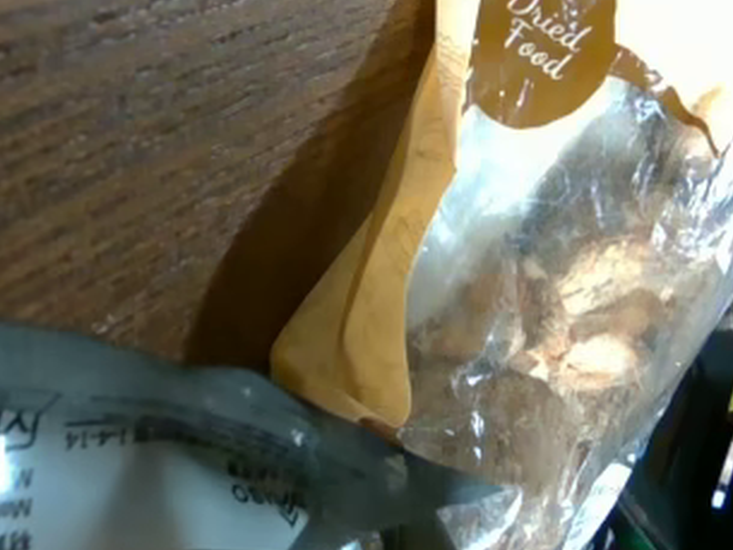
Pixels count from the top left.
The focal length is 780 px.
Operator: What's the distance to the surface at (291, 548) from the camera position, in inches? Digits only.
Robot: 3.0
Operator: Which one is less deep in the scene, the surface at (445, 426) or the surface at (159, 87)?
Robot: surface at (159, 87)
Operator: What's the distance from my viewpoint to the surface at (438, 164), in inches? Digits only.
Robot: 3.8
Operator: Find the depth of the surface at (61, 87). Give it in inches. Digits only.
Robot: 2.2
Operator: Which is at a greater distance from the camera, the surface at (561, 512) or the surface at (164, 255)?
Robot: surface at (561, 512)
